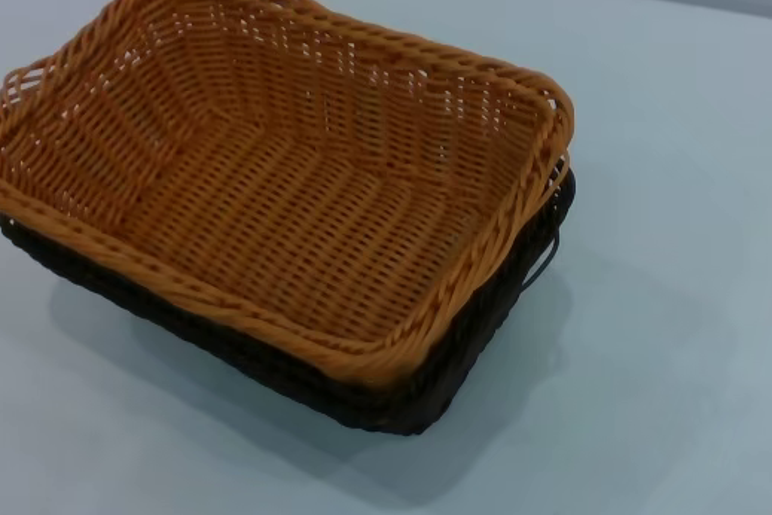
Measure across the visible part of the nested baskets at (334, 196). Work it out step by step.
Physical span ≈ 31.1 cm
Edges: (46, 57), (525, 289)
Span in the image = √((525 − 46)² + (289 − 57)²) = 532 px
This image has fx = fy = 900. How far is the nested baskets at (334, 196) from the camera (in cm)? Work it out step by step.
Depth = focal length × physical span / span in the image = 900 × 31.1 / 532 = 52.6 cm
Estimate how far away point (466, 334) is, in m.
0.453
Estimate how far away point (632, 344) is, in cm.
55.9
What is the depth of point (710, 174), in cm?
62.7
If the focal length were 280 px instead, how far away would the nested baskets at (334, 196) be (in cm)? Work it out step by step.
Depth = focal length × physical span / span in the image = 280 × 31.1 / 532 = 16.4 cm
